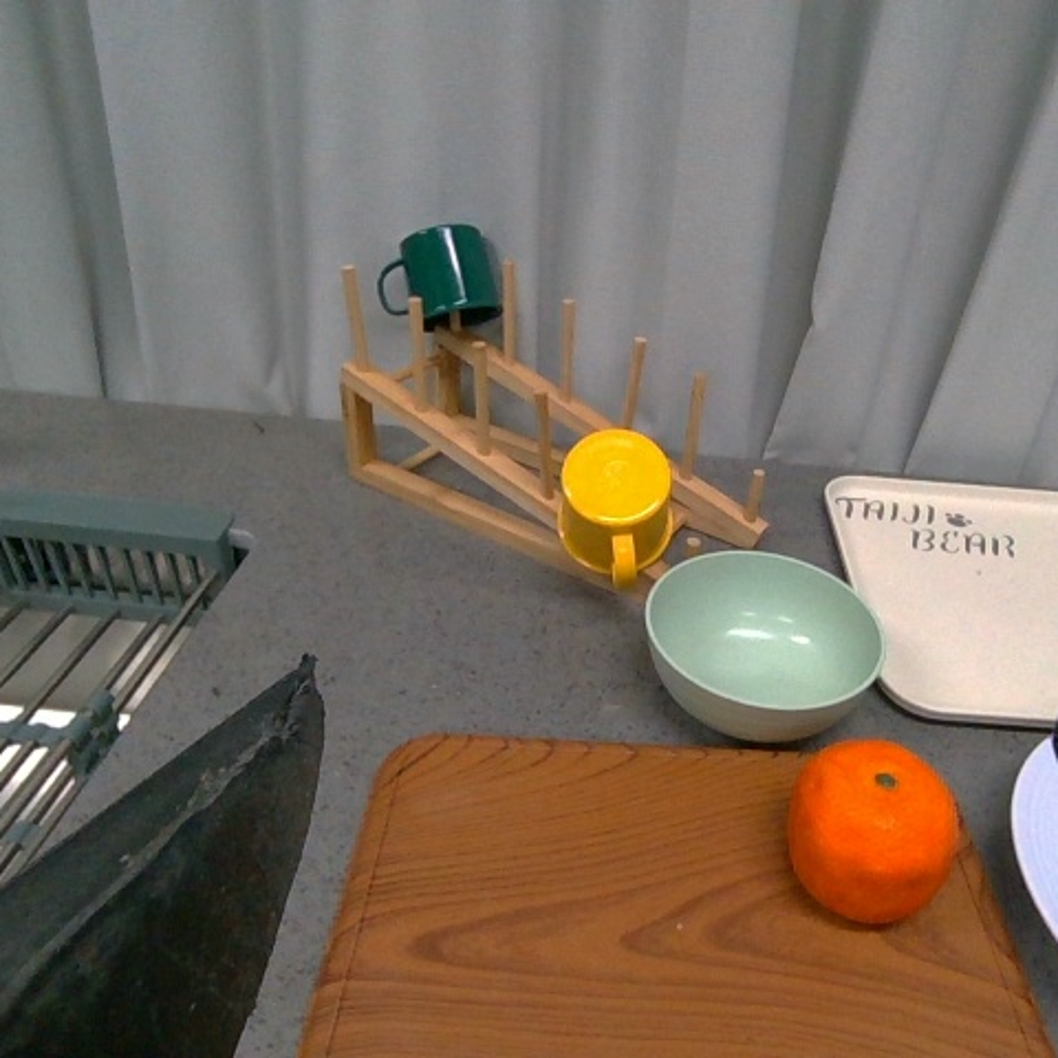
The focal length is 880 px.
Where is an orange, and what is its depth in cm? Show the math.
Pixel: (871, 829)
Edges: (833, 911), (907, 751)
Size in pixels = sqrt((907 - 833)^2 + (911 - 751)^2) = 176 px
Physical size: about 7.7 cm
Distance = focal length * physical size / size in pixels = 880 * 7.7 / 176 = 38.5 cm
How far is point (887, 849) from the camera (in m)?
0.363
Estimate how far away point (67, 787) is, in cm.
50.4
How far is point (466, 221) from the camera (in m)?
0.698
